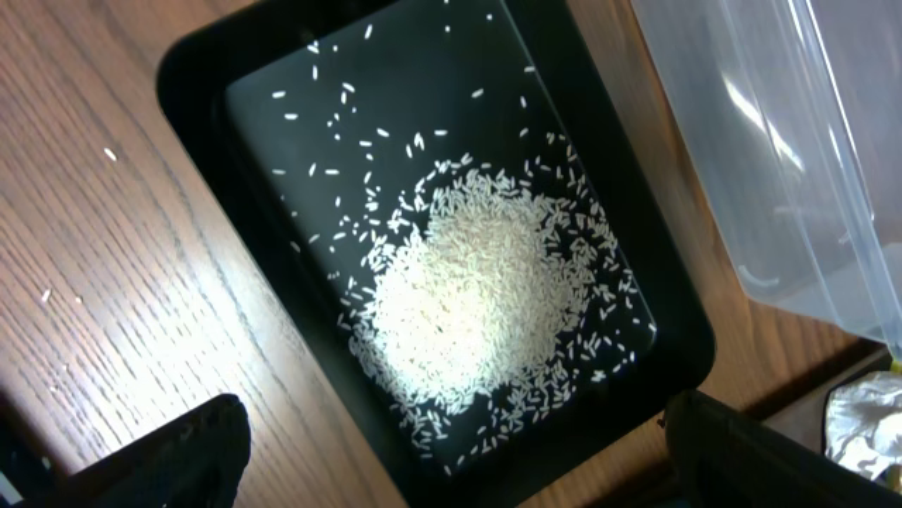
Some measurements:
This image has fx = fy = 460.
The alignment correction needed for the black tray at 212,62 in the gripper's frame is 0.111m to the left and 0.060m up.
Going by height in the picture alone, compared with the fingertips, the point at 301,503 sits lower.
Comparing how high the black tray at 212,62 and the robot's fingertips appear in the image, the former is higher.
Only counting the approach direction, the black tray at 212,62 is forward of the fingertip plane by 0.155m.
